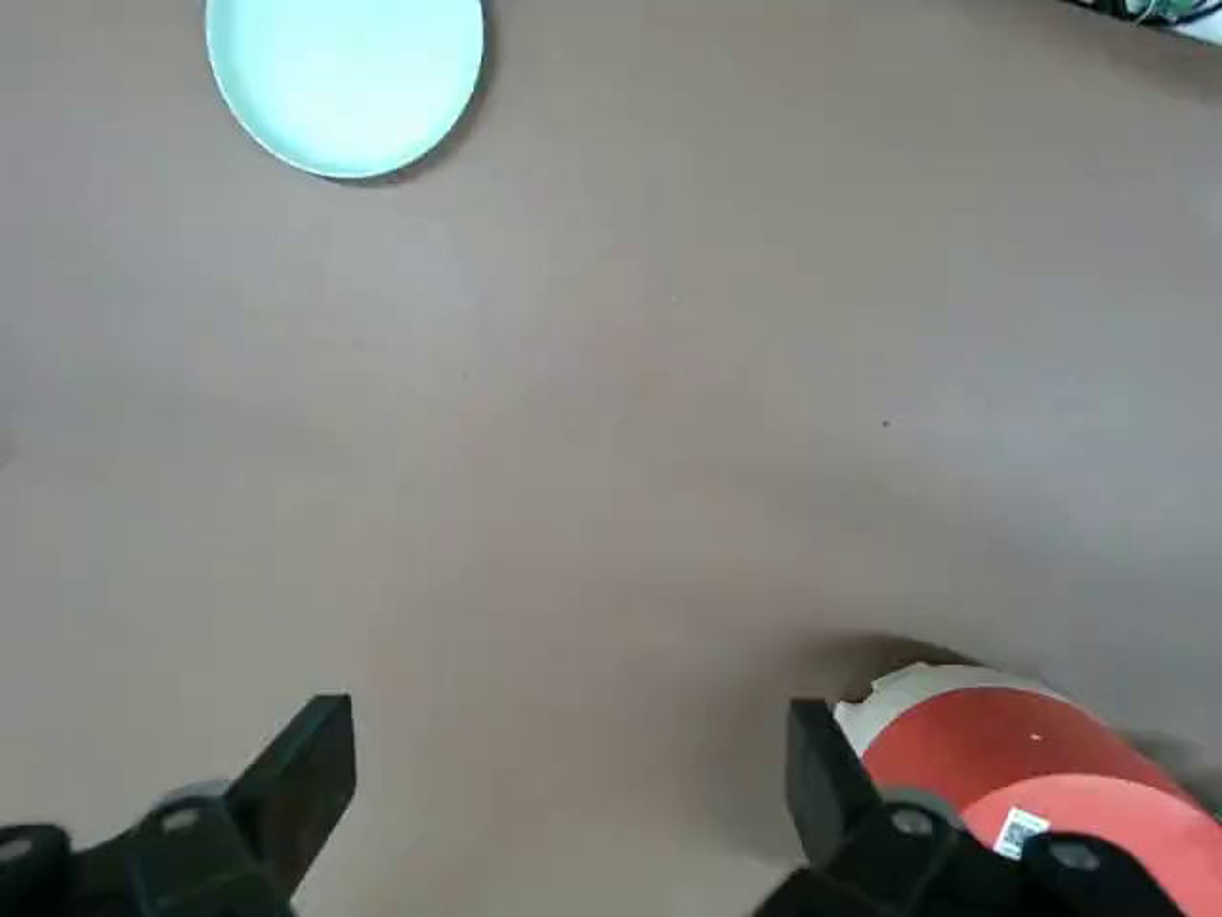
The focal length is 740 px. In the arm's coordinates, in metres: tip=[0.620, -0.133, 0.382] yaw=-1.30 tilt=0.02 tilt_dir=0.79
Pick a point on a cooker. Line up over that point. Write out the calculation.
Cooker: pixel (993, 767)
Spot straight below the gripper: (618, 481)
Gap right in the picture ≈ 0.202 m
Gap up in the picture ≈ -0.132 m
Picture right, in the arm's axes = (cos(yaw), sin(yaw)) = (cos(-1.30), sin(-1.30)) = (0.267, -0.964)
Picture up, in the arm's axes = (-sin(yaw), cos(yaw)) = (0.964, 0.267)
Move = gap right * picture right + gap up * picture up = 0.202 * (0.267, -0.964) + (-0.132) * (0.964, 0.267) = (-0.073, -0.230) m
Goal = tip + move = (0.620, -0.133) + (-0.073, -0.230) = (0.547, -0.363) m
Length of the move = sqrt((-0.073)^2 + (-0.230)^2) = 0.241 m
Lined up to begin with (within 0.02 m)? 0.241 >= 0.02, so no
